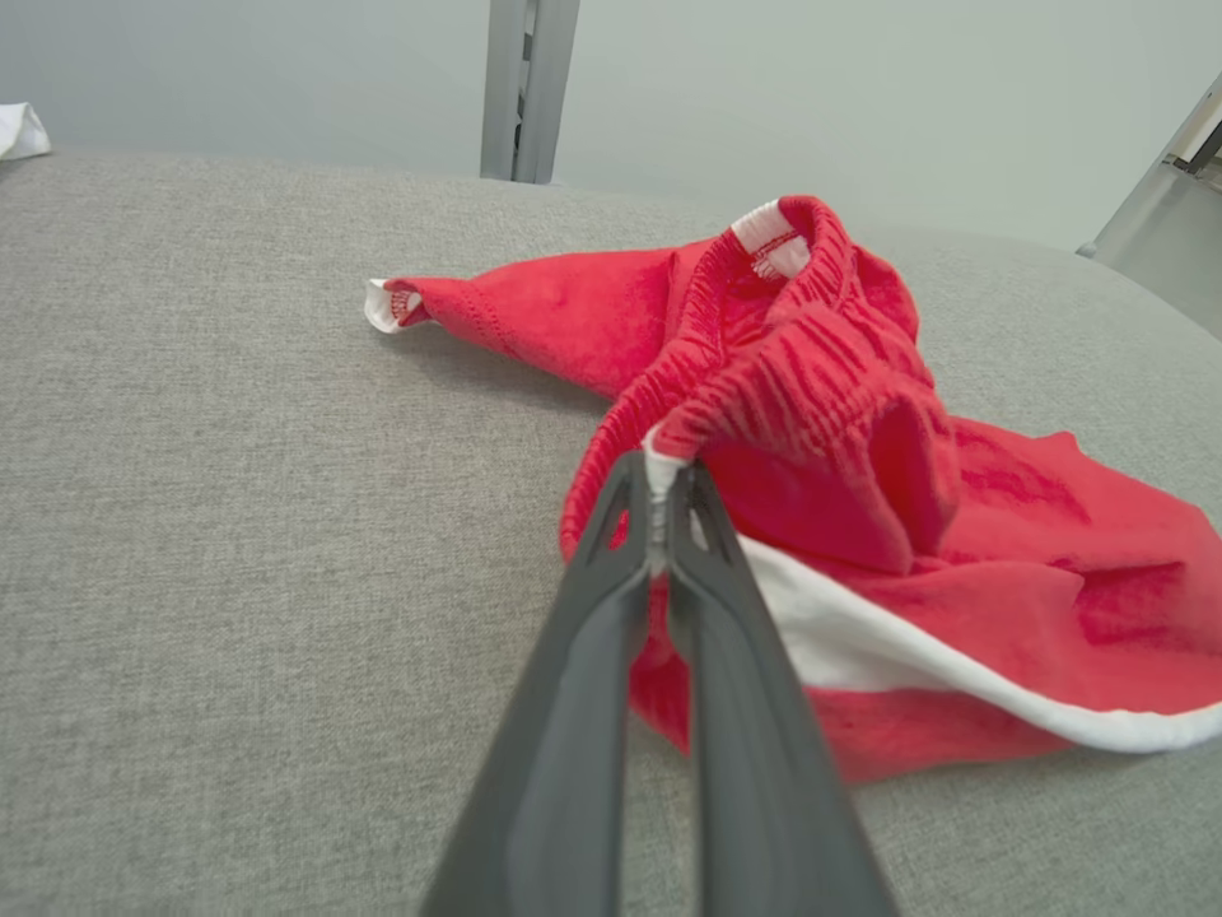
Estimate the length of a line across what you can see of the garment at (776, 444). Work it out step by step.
Physical size ≈ 24.4 cm
Endpoints: (548, 259), (1151, 750)
Size in the image = √((1151 − 548)² + (750 − 259)²) = 778 px
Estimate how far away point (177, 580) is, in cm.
15.1
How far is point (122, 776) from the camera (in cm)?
12.3
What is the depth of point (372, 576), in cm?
16.4
